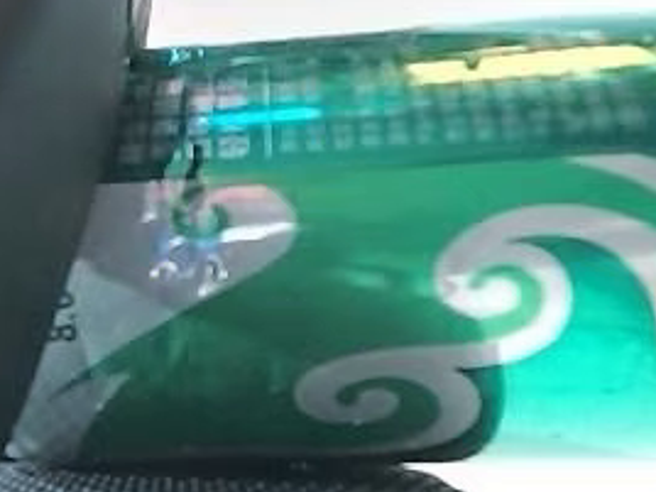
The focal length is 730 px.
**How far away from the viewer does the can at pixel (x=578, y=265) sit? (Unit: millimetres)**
Estimated at 85 mm.

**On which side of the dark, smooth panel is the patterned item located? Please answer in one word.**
Right

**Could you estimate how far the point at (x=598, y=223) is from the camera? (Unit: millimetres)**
About 86 mm.

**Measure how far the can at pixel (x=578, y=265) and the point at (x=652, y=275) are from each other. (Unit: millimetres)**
Best guess: 8 mm.

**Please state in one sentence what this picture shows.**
The picture shows a close view of a shiny green item decorated with silvery swirls, beside a dark panel.

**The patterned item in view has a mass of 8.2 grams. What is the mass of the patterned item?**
The mass of the patterned item is 8.2 grams.

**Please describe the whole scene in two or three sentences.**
A glossy green item with silvery-grey swirls and a band of blurred print fills most of the view. A dark, smooth panel stands along the left edge, and a dark textured material is visible at the bottom. The background is bright white.

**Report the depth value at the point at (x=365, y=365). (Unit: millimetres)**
I'd say 80 mm.

